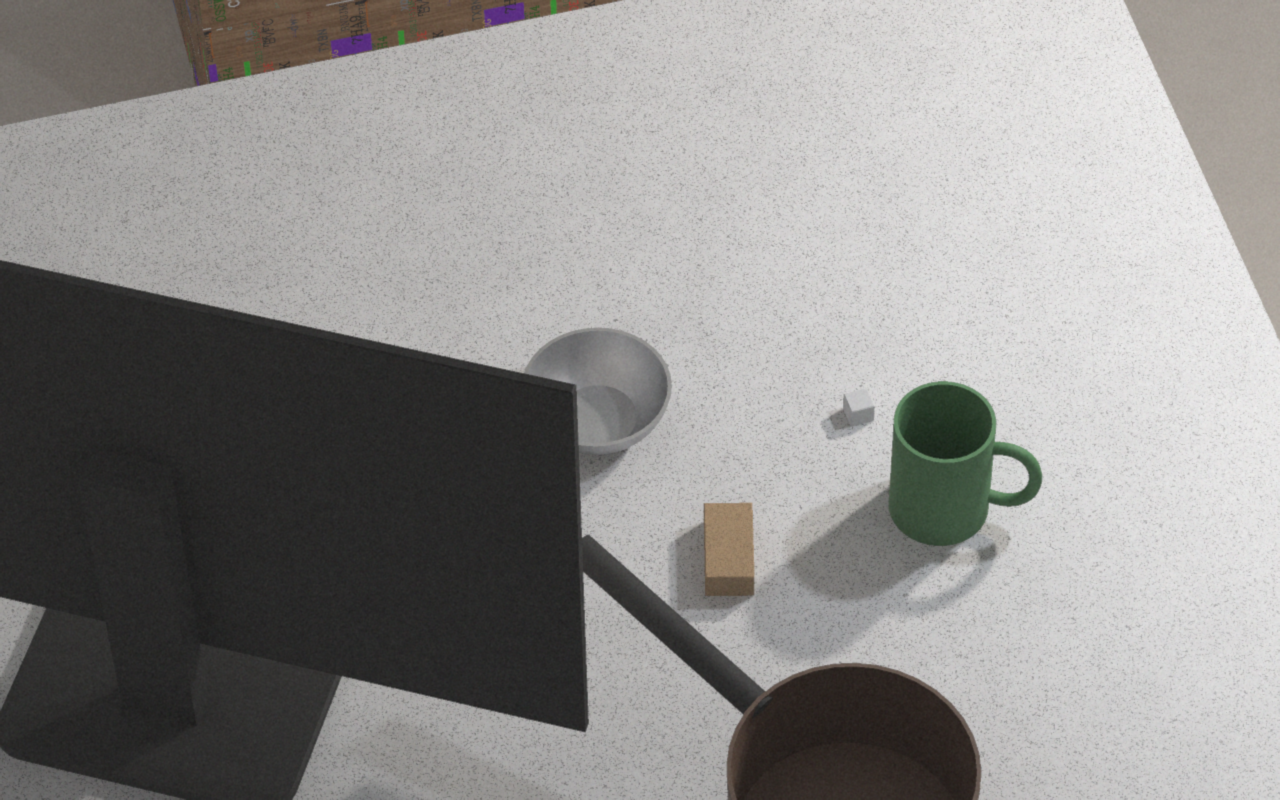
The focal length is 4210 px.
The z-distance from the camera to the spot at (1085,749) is 2.93 m.
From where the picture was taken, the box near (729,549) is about 3.00 m away.
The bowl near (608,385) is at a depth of 3.12 m.
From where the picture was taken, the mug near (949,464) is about 2.96 m away.
